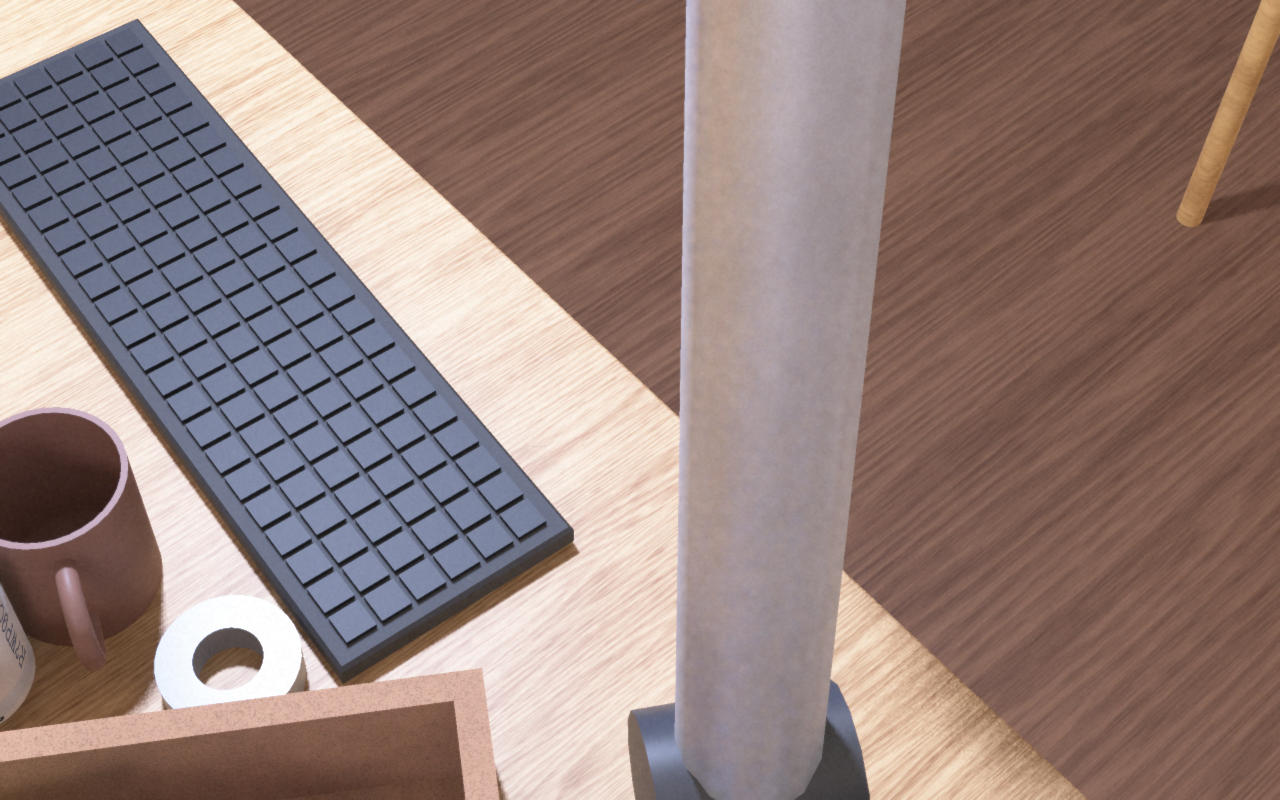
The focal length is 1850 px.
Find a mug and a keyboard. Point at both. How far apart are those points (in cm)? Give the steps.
Mug: at (56, 501), depth ≈ 88.0 cm
Keyboard: at (261, 354), depth ≈ 93.5 cm
Gap across the image ≈ 11.2 cm
Depth gap = 93.5 - 88.0 = 5.5 cm
Total distance = √(gap across the image² + depth gap²) = √(11.2² + 5.5²) = 12.5 cm
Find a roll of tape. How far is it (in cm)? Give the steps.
Position in the image: (222, 633)
Edges: (155, 658), (299, 639)
Span in pixels = √((299 - 155)² + (658 - 639)²) = 145 px
Physical span ≈ 6.4 cm
Distance = focal length · physical span / span in pixels = 1850 · 6.4 / 145 = 81.7 cm
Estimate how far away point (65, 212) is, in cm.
99.0
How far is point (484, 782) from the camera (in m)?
0.741
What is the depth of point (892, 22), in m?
0.453
